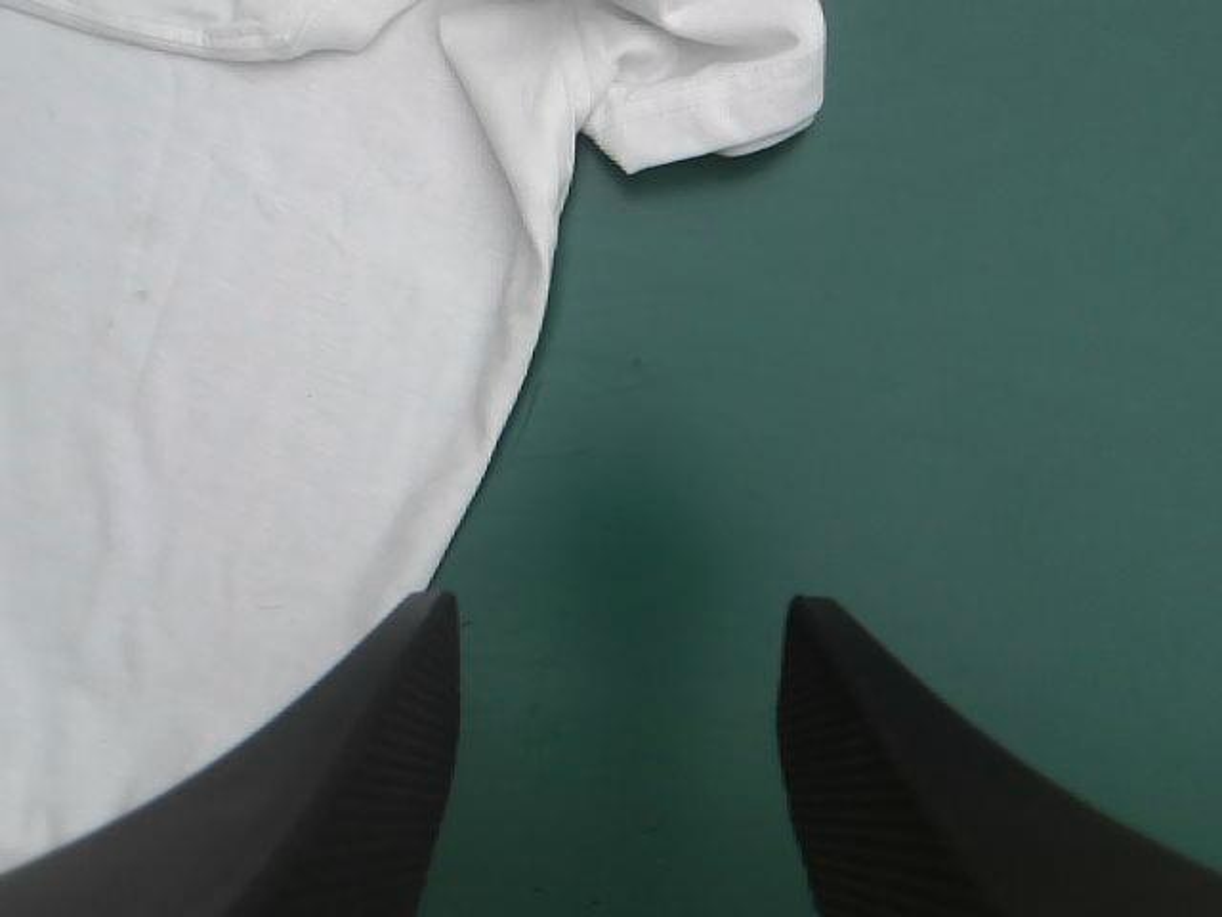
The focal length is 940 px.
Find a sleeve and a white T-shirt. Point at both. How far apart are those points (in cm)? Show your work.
Sleeve: pixel (690, 77), depth ≈ 30.7 cm
White T-shirt: pixel (281, 209), depth ≈ 32.4 cm
Difference across the image ≈ 14.4 cm
Depth difference = 32.4 − 30.7 = 1.7 cm
Straight-line distance = √(difference across the image² + depth difference²) = √(14.4² + 1.7²) = 14.5 cm
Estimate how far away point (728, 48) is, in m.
0.303
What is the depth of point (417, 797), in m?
0.102
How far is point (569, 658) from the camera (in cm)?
31.7
